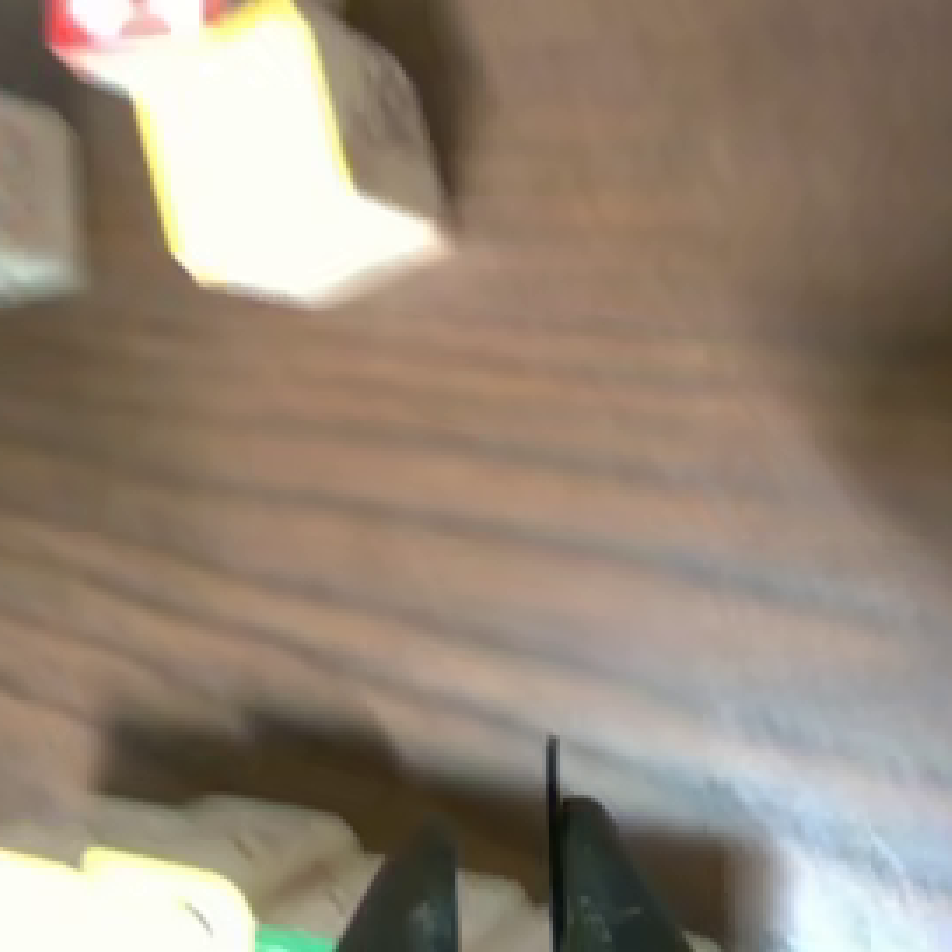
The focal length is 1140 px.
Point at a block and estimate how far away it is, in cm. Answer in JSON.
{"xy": [288, 152], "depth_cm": 15.4}
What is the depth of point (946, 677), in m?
0.14
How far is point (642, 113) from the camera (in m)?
0.16
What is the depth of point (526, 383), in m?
0.17
